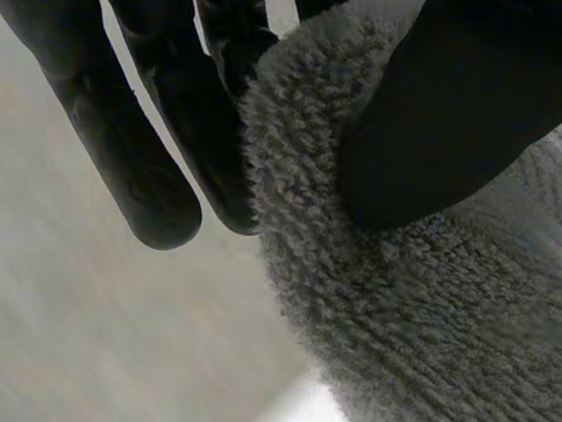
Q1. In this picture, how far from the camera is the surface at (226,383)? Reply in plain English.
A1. In this image, the depth of the surface at (226,383) is roughly 24in.

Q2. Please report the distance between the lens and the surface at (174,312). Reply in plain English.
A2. The surface at (174,312) is at a depth of 23in.

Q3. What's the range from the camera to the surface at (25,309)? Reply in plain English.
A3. In this image, the depth of the surface at (25,309) is roughly 22in.

